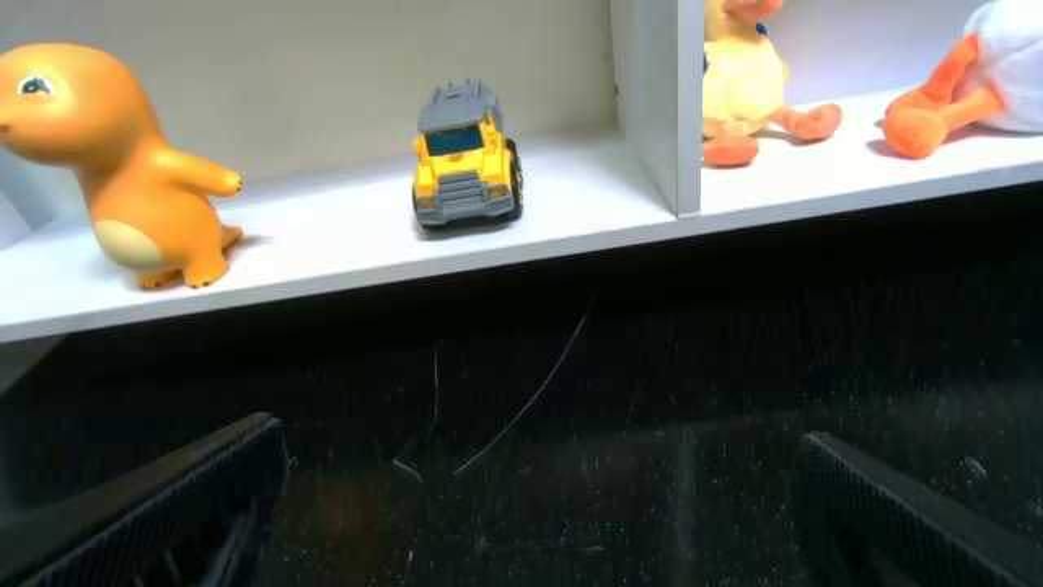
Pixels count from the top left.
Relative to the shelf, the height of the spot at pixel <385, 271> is 0 mm.
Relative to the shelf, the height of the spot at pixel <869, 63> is 16 mm.
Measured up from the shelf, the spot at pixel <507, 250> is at 0 mm.
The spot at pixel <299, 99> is 60 mm above the shelf.
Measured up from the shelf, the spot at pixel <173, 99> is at 79 mm.
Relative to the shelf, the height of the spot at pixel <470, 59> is 65 mm.
